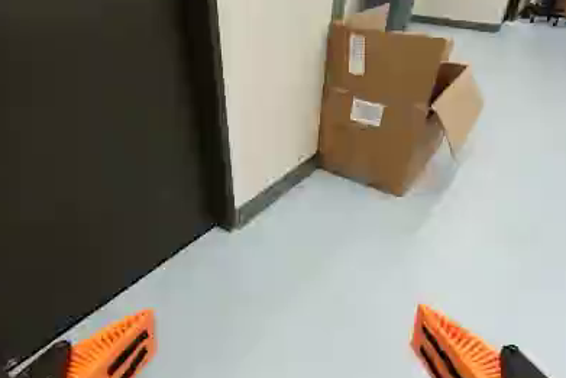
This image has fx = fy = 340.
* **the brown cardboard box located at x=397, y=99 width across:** 0.7 m
